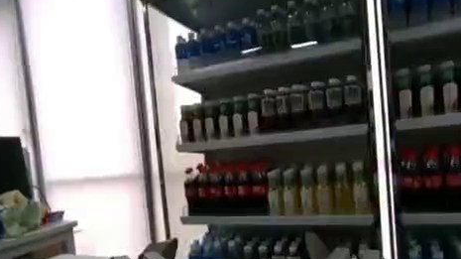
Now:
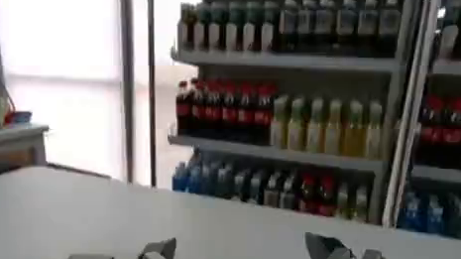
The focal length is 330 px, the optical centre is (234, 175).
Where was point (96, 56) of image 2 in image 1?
[120, 155]
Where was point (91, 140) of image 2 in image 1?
[119, 230]
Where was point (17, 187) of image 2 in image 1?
out of view
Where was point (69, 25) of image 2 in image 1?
[97, 133]
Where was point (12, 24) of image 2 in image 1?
[51, 139]
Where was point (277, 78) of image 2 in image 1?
[272, 153]
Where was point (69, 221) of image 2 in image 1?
out of view
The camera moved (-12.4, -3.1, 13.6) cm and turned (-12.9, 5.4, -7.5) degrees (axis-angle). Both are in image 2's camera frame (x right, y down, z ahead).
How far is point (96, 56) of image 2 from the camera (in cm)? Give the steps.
In image 1: (120, 155)
Lens distortion: small
Without the rotation = (120, 155) rotated by (12.9, -5.4, 7.5) degrees = (87, 57)
Parallax in x = 87 - 96 = -9 px, too small to triangulate
Depth by eye ≈ 226.9 cm
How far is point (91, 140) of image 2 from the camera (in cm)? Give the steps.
In image 1: (119, 230)
Lens distortion: small
Without the rotation = (119, 230) rotated by (12.9, -5.4, 7.5) degrees = (82, 138)
Parallax in x = 82 - 91 = -9 px, too small to triangulate
Depth by eye ≈ 248.4 cm
